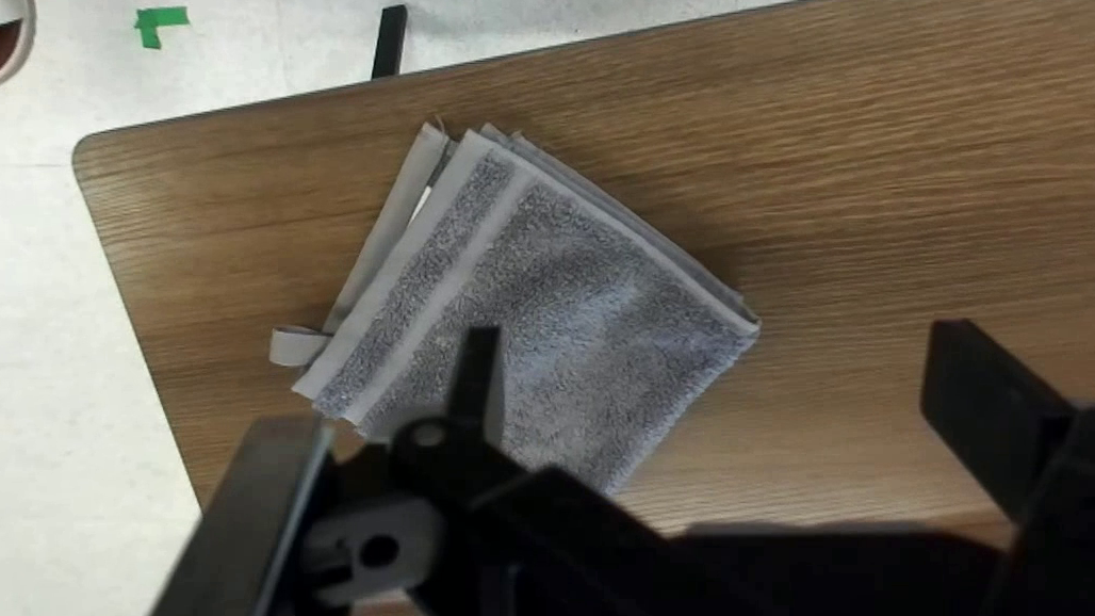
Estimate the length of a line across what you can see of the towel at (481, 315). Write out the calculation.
Real size: about 17.6 cm
Endpoints: (370, 235), (658, 443)
Size in the image = sqrt((658 - 370)^2 + (443 - 235)^2) = 355 px
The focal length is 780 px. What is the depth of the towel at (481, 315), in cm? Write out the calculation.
Depth = focal length * real size / size in the image = 780 * 17.6 / 355 = 38.7 cm
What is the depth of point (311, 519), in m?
0.099
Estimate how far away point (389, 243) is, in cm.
39.0
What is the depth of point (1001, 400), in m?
0.136
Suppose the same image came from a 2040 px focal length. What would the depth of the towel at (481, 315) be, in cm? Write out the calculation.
Depth = focal length * real size / size in the image = 2040 * 17.6 / 355 = 101.1 cm
